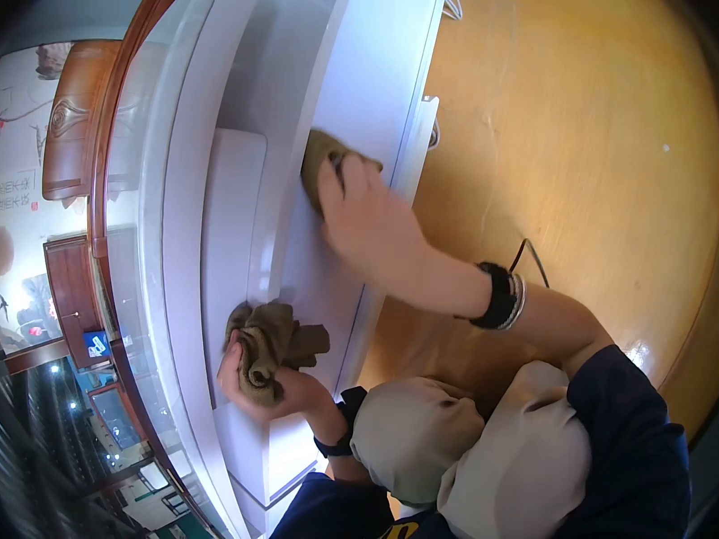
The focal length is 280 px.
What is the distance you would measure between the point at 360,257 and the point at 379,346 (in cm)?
47.7

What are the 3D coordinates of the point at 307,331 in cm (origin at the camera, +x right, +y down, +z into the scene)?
(-5.0, 5.9, 25.7)

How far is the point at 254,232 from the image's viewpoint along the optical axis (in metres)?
0.23

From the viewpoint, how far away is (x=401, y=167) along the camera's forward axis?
0.35 metres

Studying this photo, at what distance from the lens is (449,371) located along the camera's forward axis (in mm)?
549

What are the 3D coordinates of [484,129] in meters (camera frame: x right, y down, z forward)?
(0.234, -0.264, 0.433)

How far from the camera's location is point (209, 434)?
240 mm

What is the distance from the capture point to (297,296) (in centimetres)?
28.6

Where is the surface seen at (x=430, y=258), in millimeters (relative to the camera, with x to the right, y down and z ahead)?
(59, -9, 226)

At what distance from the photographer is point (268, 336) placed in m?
0.22

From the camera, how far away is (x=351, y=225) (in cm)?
21.9

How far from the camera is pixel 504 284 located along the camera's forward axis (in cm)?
23.4

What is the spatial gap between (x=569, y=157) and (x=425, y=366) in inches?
20.91

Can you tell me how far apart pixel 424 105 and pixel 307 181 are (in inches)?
8.98

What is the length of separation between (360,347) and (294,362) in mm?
223

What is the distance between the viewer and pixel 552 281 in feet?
1.31
